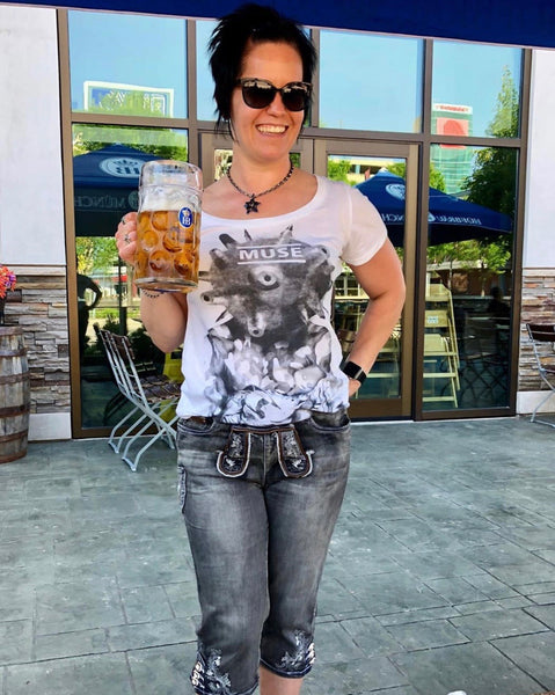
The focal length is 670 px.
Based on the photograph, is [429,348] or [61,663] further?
[429,348]

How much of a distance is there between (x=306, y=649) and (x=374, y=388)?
4.79 meters

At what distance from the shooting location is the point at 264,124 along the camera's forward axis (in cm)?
148

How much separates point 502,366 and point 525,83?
8.70 feet

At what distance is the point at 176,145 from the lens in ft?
18.6

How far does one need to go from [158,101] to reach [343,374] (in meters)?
4.67

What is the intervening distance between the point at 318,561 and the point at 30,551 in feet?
7.42

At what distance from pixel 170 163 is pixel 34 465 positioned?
13.1ft

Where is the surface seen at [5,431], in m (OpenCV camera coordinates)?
(-1.94, 0.60, 4.79)

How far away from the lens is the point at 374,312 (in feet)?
5.65

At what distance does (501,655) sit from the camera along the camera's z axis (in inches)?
94.7

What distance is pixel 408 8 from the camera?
225cm

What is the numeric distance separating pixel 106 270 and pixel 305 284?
4435mm

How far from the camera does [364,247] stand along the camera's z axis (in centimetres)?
159

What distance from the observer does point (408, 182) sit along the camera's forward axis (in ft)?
20.0

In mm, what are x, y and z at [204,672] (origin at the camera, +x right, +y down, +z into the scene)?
(-160, 715, 1476)

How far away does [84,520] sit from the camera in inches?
146

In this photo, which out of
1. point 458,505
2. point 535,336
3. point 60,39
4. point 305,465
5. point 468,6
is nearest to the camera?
point 305,465

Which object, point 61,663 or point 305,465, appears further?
point 61,663

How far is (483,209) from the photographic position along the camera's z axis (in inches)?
250

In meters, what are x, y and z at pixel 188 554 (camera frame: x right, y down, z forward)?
(-0.43, 1.00, 3.25)

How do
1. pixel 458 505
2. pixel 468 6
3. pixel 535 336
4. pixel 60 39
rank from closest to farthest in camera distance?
pixel 468 6 < pixel 458 505 < pixel 60 39 < pixel 535 336
